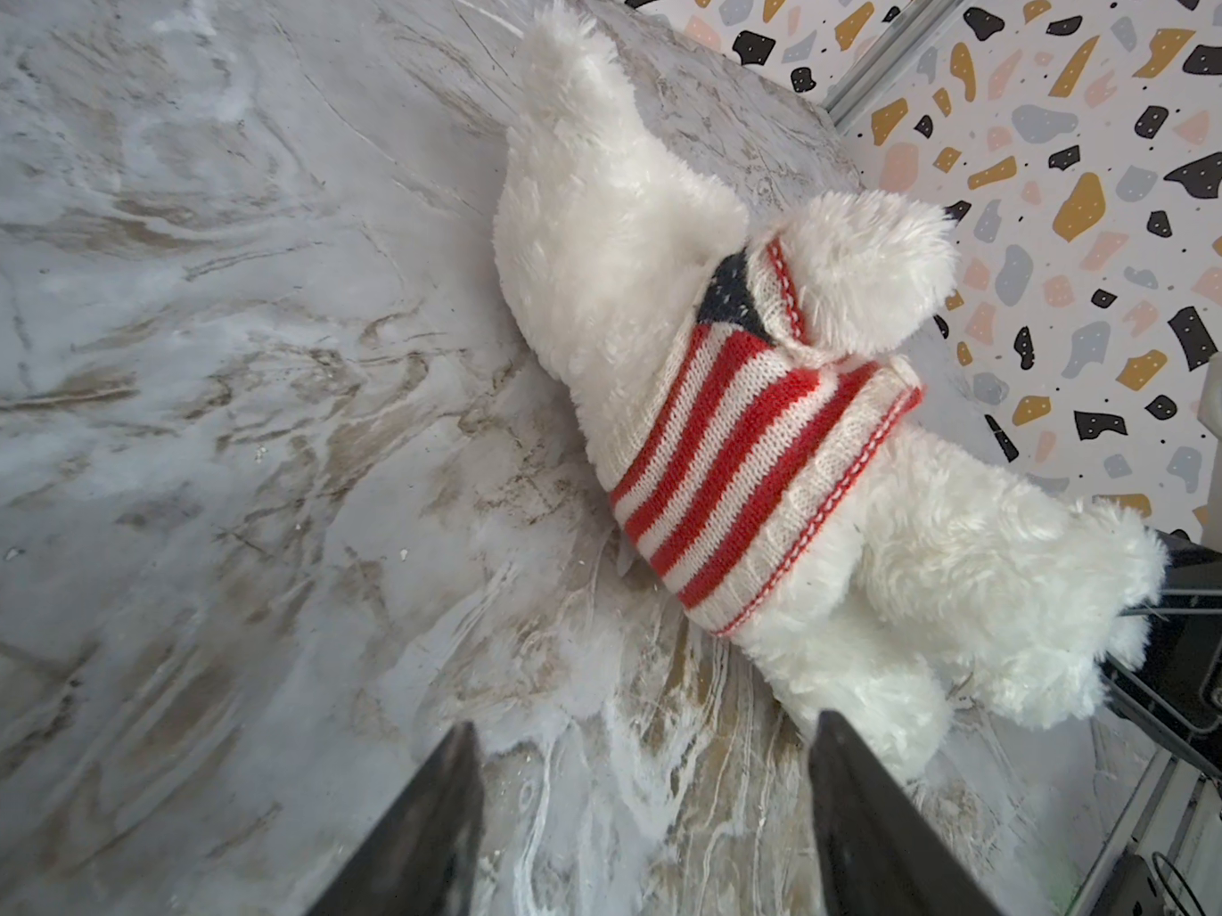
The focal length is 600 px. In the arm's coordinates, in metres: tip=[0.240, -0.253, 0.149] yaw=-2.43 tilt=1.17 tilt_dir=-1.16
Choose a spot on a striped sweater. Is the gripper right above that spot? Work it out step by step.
Striped sweater: at (766, 425)
Going straight down, the gripper lands at: (382, 819)
Gap right in the image ~ 0.067 m
Gap up in the image ~ 0.097 m
Image right, in the arm's axes = (cos(yaw), sin(yaw)) = (cos(-2.43), sin(-2.43)) = (-0.757, -0.653)
Image up, in the arm's axes = (-sin(yaw), cos(yaw)) = (0.653, -0.757)
Move = gap right * image right + gap up * image up = 0.067 * (-0.757, -0.653) + 0.097 * (0.653, -0.757) = (0.013, -0.117) m
Target = tip + move = (0.240, -0.253) + (0.013, -0.117) = (0.253, -0.370) m
Length of the move = sqrt(0.013**2 + (-0.117)**2) = 0.118 m
Lined up (within 0.02 m)? 0.118 >= 0.02, so no
